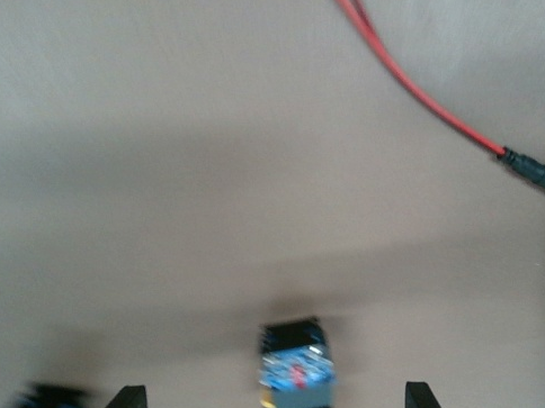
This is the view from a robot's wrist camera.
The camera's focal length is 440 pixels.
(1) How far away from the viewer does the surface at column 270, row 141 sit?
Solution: ~21.3 centimetres
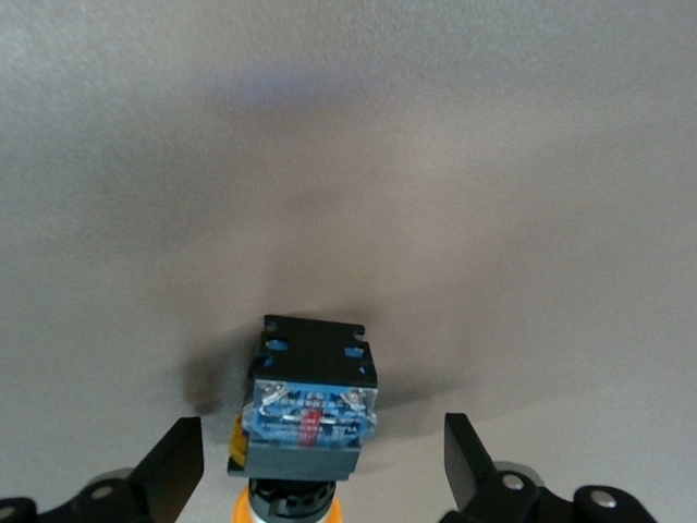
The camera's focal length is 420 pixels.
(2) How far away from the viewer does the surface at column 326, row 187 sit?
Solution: ~11.4 centimetres
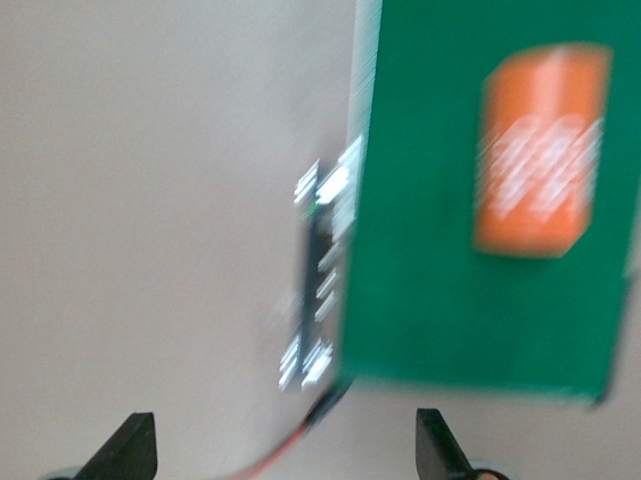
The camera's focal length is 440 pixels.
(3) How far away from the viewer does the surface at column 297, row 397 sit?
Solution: ~31.9 centimetres
